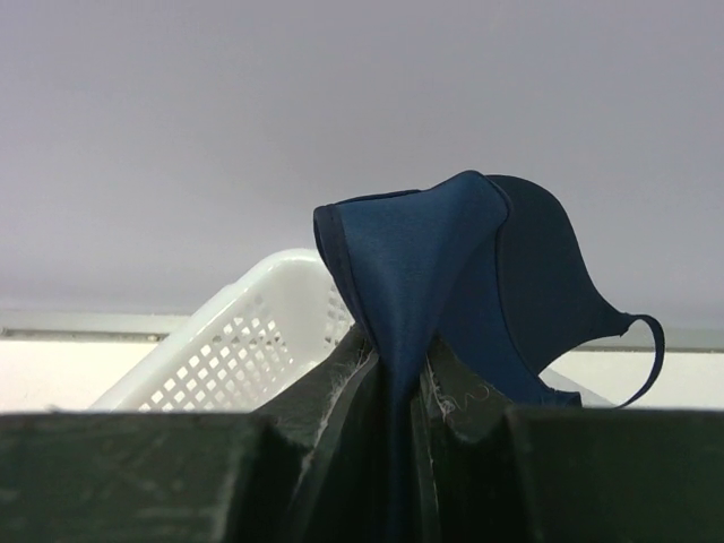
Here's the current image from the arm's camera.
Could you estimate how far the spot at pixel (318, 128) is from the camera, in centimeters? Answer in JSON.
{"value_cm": 30.8}
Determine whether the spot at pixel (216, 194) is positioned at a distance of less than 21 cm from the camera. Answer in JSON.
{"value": false}
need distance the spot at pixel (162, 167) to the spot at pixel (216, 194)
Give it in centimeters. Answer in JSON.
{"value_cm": 3.8}
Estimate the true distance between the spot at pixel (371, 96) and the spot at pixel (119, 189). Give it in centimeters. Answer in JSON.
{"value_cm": 19.3}
